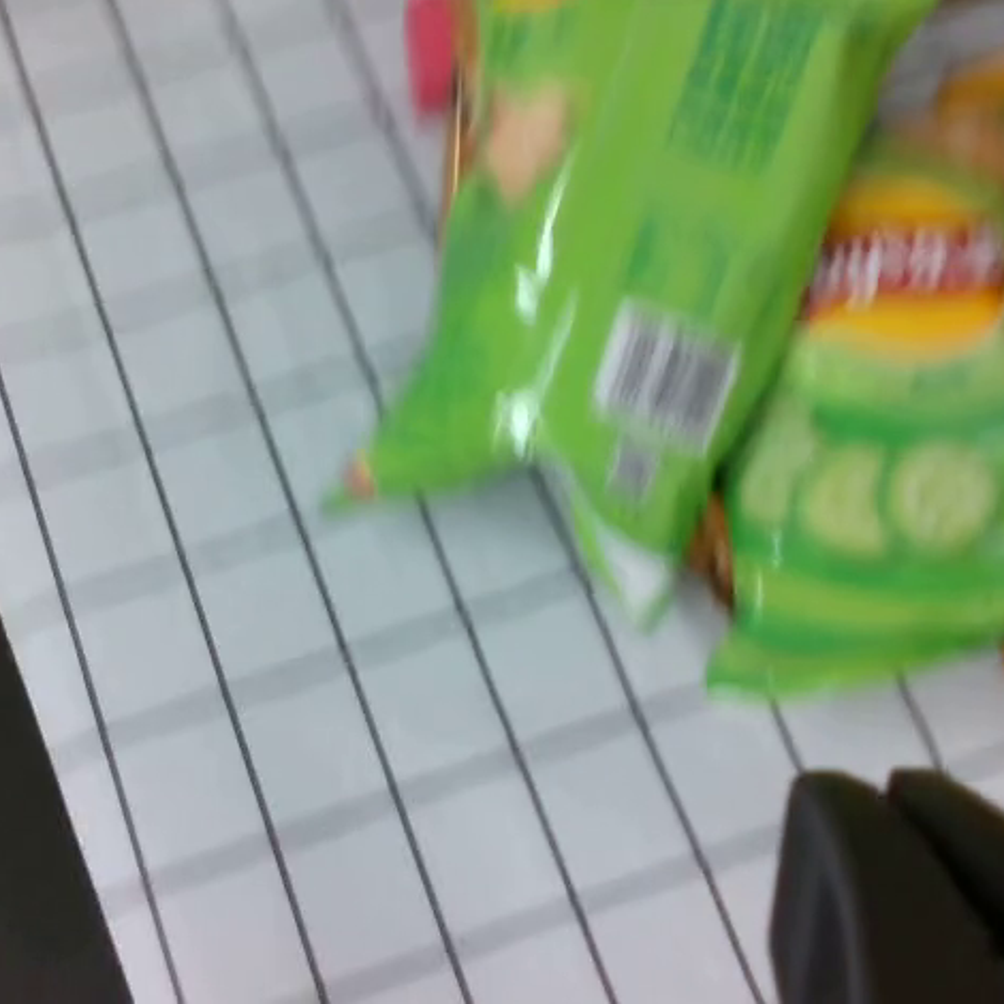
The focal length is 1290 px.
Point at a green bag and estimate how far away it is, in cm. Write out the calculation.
Location: (671, 122)
Endpoints: (474, 169), (798, 302)
Size in pixels = √((798 − 474)² + (302 − 169)²) = 350 px
Physical size ≈ 9.8 cm
Distance = focal length × physical size ÷ size in pixels = 1290 × 9.8 ÷ 350 = 36.1 cm
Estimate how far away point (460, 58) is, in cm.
41.1
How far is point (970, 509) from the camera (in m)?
0.344
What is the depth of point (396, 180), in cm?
46.0
